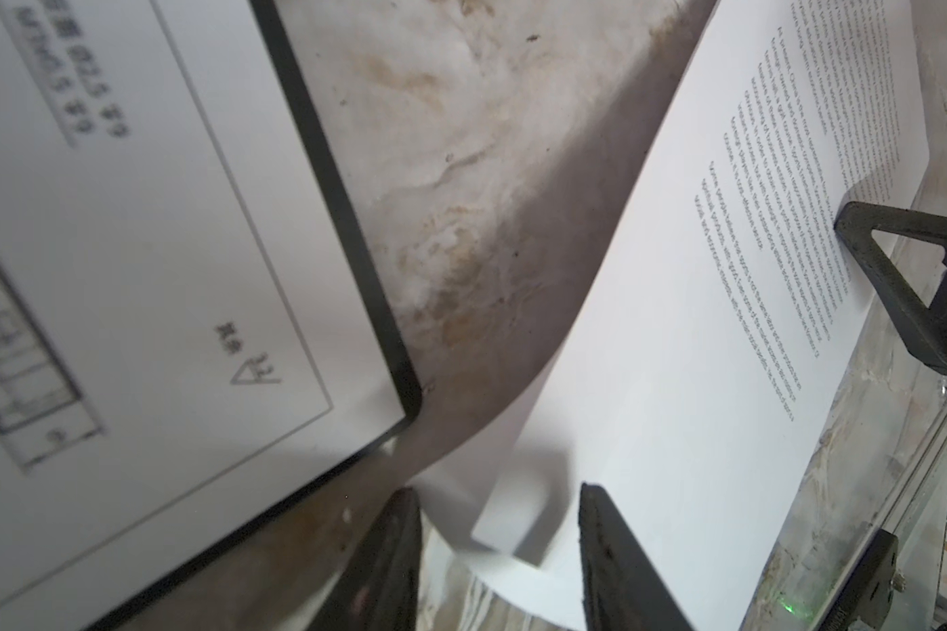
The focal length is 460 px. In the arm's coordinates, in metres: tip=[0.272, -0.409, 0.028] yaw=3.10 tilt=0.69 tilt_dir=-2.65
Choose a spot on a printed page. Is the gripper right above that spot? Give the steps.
Printed page: at (129, 367)
Where the gripper would land: (462, 487)
Error right in the image ≈ -0.057 m
Error up in the image ≈ 0.040 m
Image right, in the arm's axes = (cos(yaw), sin(yaw)) = (cos(3.10), sin(3.10)) = (-0.999, 0.042)
Image up, in the arm's axes = (-sin(yaw), cos(yaw)) = (-0.042, -0.999)
Move = error right · image right + error up · image up = -0.057 · (-0.999, 0.042) + 0.040 · (-0.042, -0.999) = (0.055, -0.042) m
Goal = tip + move = (0.272, -0.409) + (0.055, -0.042) = (0.327, -0.451) m
Length of the move = √(0.055² + (-0.042)²) = 0.069 m
Lined up (within 0.02 m)? 0.069 ≥ 0.02, so no
